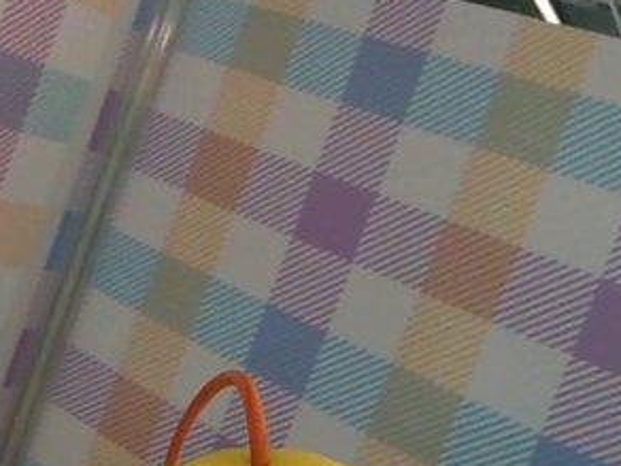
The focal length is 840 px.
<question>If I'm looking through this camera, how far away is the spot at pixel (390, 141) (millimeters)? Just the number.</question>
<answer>994</answer>
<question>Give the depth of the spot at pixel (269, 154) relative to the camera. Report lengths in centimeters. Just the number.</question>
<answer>106.0</answer>
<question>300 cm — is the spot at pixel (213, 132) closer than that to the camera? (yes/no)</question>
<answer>yes</answer>
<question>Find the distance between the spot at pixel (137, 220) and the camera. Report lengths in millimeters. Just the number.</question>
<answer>1140</answer>
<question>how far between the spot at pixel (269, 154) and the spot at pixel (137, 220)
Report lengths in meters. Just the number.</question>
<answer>0.218</answer>
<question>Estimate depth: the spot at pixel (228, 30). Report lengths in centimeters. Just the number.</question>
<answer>109.7</answer>
